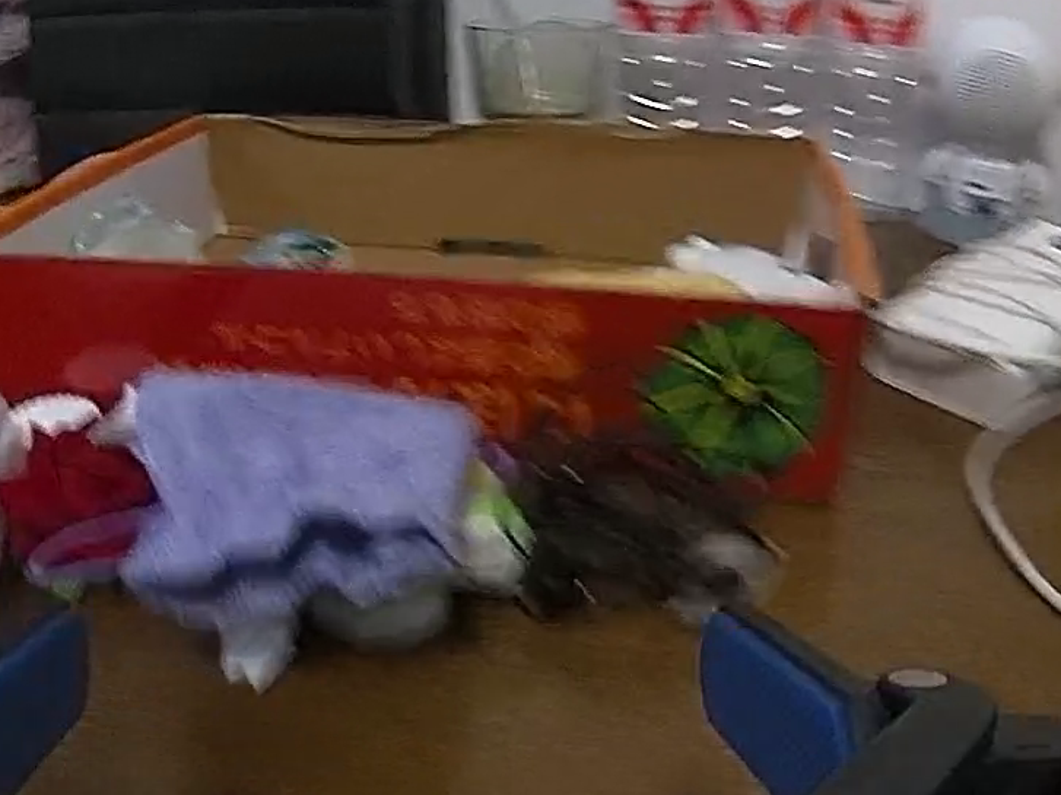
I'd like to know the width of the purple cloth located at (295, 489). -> Approx. 7.3cm
